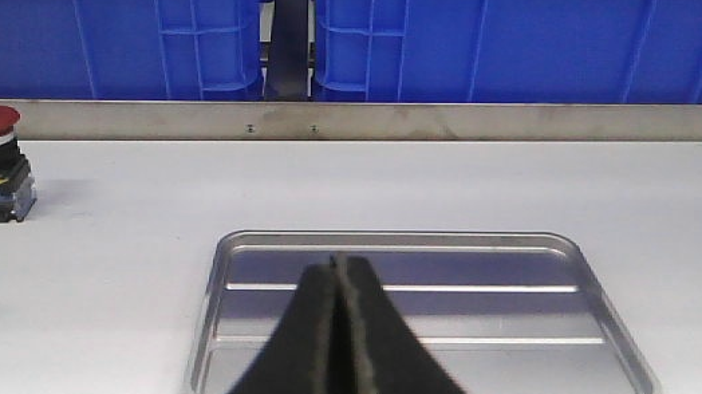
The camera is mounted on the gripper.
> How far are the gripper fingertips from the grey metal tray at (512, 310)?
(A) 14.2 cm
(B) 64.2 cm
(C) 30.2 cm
C
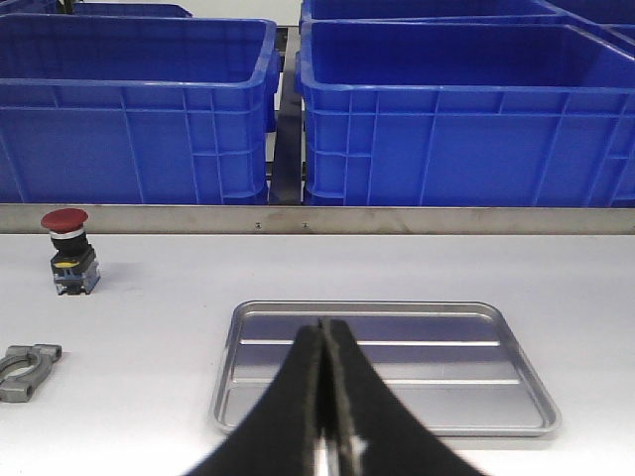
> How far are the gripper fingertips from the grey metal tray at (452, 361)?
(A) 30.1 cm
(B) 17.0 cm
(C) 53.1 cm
A
